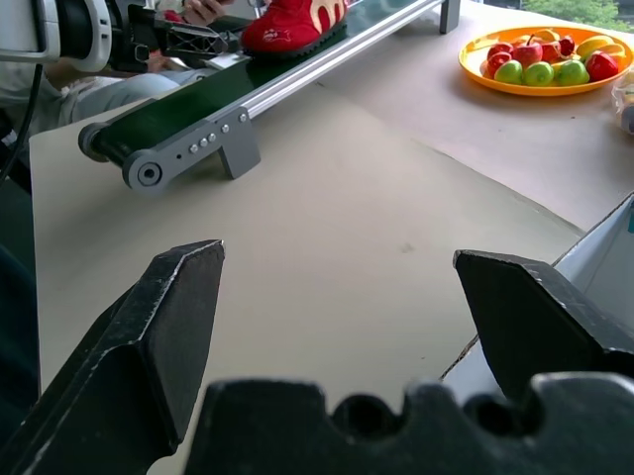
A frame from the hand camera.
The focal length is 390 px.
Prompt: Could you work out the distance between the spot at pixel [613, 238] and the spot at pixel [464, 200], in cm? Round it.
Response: It comes to 14 cm.

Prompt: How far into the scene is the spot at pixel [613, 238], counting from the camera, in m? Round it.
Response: Close to 0.21 m.

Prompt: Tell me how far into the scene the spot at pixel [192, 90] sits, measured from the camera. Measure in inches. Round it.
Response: Maybe 16 in.

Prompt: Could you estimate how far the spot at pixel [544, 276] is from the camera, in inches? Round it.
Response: That's 3 in.

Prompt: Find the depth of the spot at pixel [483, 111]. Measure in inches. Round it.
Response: Depth: 18 in.

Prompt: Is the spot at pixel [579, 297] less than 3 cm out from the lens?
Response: no

